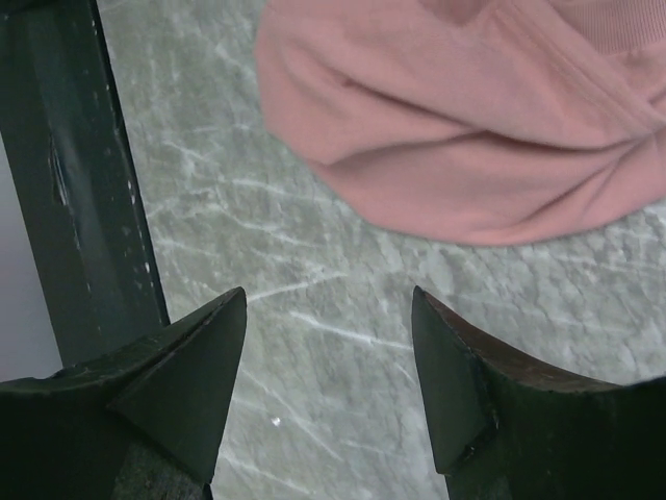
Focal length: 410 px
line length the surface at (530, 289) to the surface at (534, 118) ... 0.098 metres
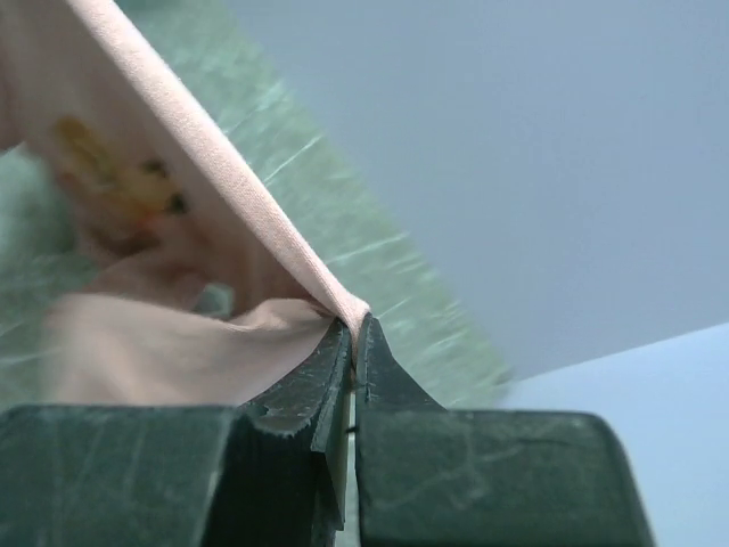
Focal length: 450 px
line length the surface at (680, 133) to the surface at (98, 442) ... 0.660 metres
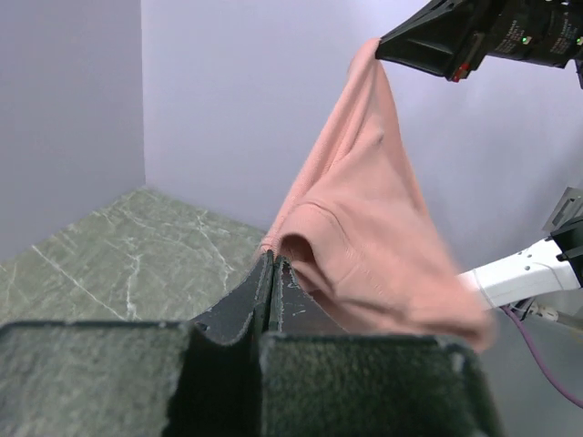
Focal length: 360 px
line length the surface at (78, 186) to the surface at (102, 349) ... 0.890 metres
